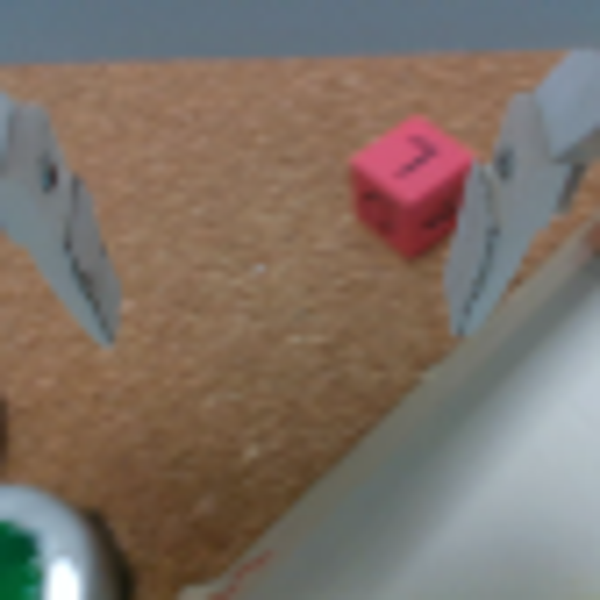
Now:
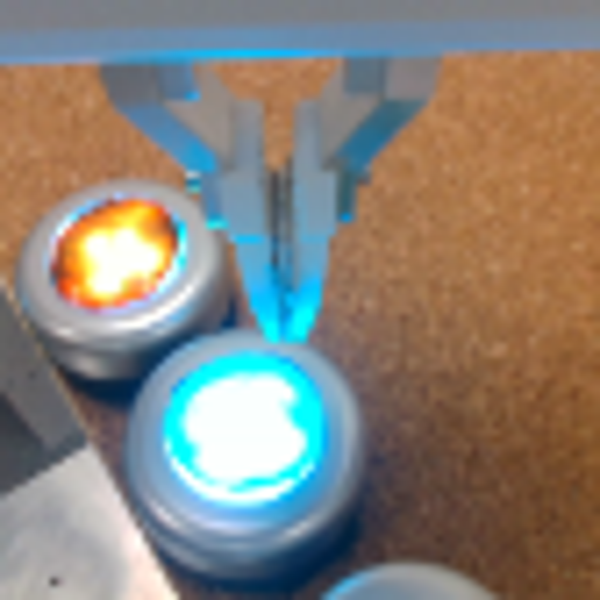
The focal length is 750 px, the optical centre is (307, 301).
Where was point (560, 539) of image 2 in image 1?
[158, 451]
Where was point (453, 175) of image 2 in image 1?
[102, 161]
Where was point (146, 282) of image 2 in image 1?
out of view
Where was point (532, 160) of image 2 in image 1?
[169, 139]
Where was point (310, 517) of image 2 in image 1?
out of view
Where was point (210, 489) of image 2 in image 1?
out of view
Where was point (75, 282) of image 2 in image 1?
out of view
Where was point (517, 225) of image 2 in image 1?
[152, 197]
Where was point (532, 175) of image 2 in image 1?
[168, 152]
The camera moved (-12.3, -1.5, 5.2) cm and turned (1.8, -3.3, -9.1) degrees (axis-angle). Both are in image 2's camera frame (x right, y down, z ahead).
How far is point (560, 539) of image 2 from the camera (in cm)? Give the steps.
Same point in image 1: (158, 451)
Lens distortion: small
Without the rotation = (158, 451) rotated by (-1.8, 3.3, 9.1) degrees = (178, 452)
Disparity in x = 178 - 560 = -382 px
Pixels from centre = 178 - 307 = -129 px
Depth = (focal length * move right - pixels from centre * move ahead) / disparity = (750 * (-12.3) - (-129) * 5.2) / (-382) = (-9225 - (-670.8)) / (-382) = -8554.2 / (-382) = 22.4 cm
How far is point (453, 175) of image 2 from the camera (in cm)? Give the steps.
Same point in image 1: (102, 161)
Lens distortion: small
Without the rotation = (102, 161) rotated by (-1.8, 3.3, 9.1) degrees = (171, 160)
Disparity in x = 171 - 453 = -282 px
Pixels from centre = 171 - 307 = -136 px
Depth = (focal length * move right - pixels from centre * move ahead) / disparity = (750 * (-12.3) - (-136) * 5.2) / (-282) = (-9225 - (-707.2)) / (-282) = -8517.8 / (-282) = 30.2 cm
